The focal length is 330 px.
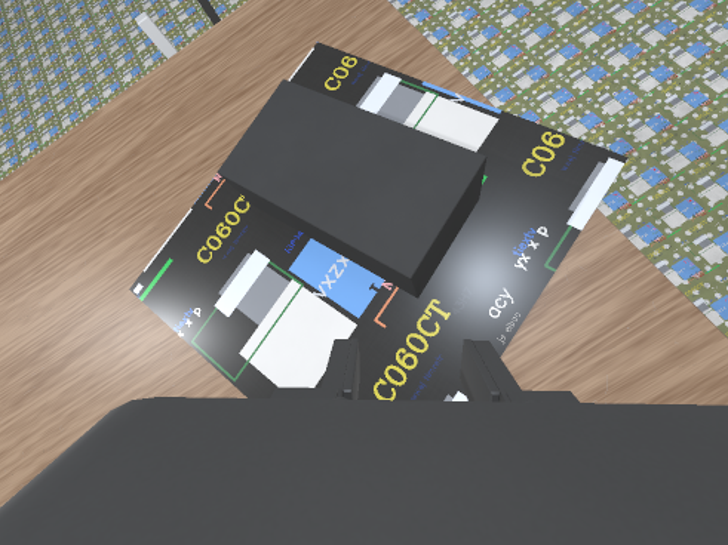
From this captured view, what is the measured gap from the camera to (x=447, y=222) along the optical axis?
0.973 ft

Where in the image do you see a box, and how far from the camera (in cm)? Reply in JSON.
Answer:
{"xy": [358, 182], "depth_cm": 32.5}

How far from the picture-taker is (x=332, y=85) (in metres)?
0.47

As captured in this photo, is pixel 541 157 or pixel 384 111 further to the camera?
pixel 384 111

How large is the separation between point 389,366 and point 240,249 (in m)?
0.24

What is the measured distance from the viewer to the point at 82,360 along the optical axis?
439 millimetres

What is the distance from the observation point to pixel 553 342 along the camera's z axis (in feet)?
1.03

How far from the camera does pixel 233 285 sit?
1.365 ft

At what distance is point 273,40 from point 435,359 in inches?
20.59

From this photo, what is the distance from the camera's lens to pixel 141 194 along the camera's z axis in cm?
50.1

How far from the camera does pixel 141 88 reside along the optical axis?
572 millimetres

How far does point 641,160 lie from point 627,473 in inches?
61.87

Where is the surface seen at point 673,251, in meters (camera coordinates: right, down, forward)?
(1.024, -0.067, 1.093)

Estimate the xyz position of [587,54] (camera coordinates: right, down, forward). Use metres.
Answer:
(0.905, -0.873, 1.384)

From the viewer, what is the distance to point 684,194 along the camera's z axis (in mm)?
1138

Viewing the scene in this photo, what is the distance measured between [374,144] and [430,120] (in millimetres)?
127
